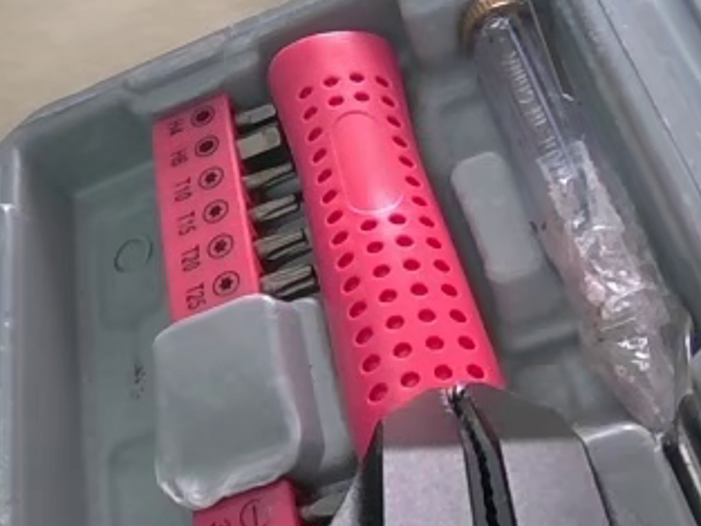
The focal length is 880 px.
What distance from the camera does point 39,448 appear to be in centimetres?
14.1

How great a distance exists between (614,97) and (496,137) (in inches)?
0.83

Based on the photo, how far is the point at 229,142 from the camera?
0.161 meters

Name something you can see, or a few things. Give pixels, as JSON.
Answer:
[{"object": "clear-handled screwdriver", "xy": [569, 220]}]

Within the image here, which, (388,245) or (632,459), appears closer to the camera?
(632,459)

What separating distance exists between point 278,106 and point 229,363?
0.053 metres

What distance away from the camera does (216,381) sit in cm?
13.2

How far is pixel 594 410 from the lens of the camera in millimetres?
121

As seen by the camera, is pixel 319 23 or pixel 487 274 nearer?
pixel 487 274

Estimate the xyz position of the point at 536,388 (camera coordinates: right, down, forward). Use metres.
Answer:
(0.027, 0.018, 0.127)

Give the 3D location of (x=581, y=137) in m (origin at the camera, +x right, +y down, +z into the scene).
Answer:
(0.036, -0.019, 0.139)

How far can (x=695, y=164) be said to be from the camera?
0.124m

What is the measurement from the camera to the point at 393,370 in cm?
12.3

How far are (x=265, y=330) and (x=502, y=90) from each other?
0.057 meters

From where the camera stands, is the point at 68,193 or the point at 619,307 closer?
the point at 619,307

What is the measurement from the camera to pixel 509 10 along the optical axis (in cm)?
15.5

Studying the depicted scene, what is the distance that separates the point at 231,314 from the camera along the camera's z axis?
137mm
